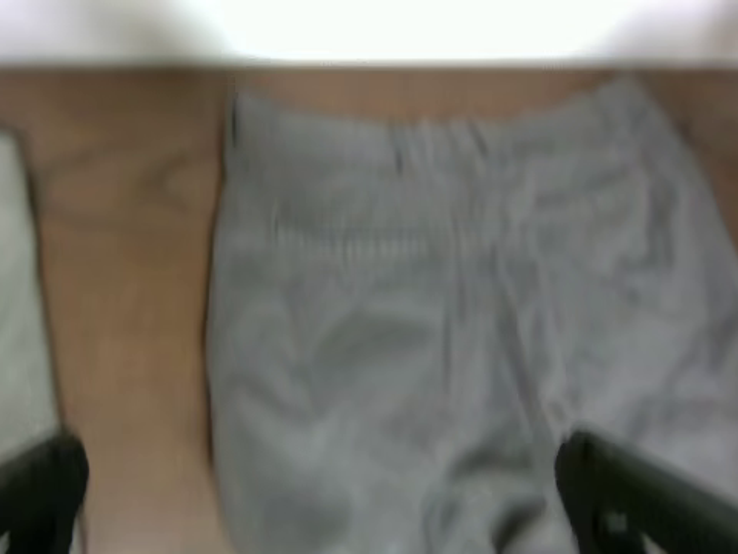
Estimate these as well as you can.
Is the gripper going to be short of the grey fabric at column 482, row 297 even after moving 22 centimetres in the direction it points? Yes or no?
yes
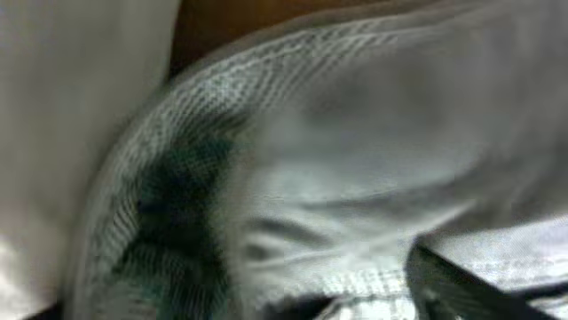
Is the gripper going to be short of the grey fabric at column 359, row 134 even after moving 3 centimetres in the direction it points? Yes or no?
no
